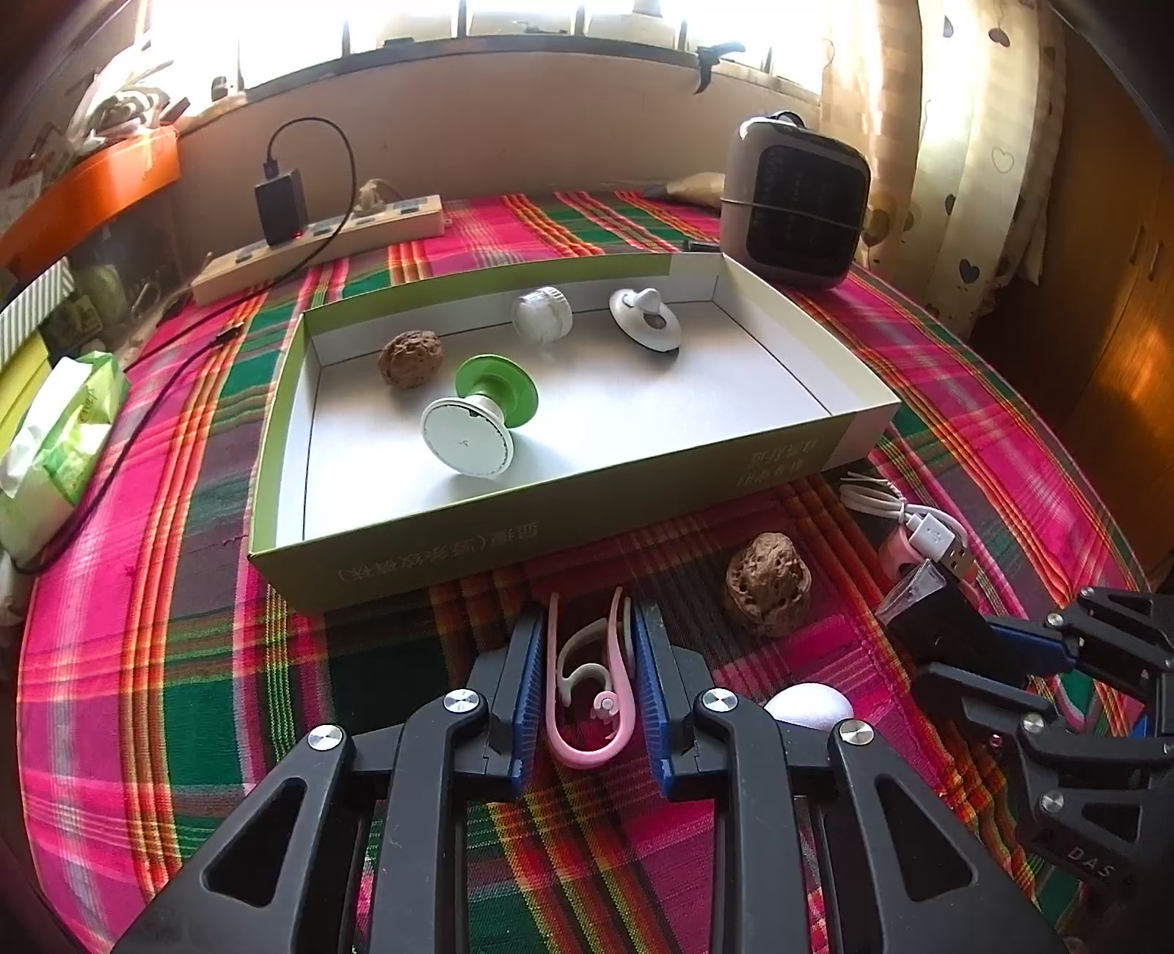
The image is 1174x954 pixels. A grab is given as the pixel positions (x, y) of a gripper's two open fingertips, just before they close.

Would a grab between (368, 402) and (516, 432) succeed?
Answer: No

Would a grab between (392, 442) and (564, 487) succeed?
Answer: Yes

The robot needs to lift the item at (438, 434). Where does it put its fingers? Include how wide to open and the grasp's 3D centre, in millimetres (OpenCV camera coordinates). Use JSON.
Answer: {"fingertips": [[406, 447], [542, 482]], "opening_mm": 54, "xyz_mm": [-41, -12, 155]}

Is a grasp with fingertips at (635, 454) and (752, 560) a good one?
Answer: Yes

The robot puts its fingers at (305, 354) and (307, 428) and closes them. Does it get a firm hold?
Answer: No

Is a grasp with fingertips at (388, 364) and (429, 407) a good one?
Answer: Yes

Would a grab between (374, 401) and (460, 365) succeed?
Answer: Yes

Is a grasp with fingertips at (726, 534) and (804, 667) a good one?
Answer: Yes

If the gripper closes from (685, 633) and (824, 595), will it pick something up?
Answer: Yes

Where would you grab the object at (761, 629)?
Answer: [[668, 614], [828, 587]]

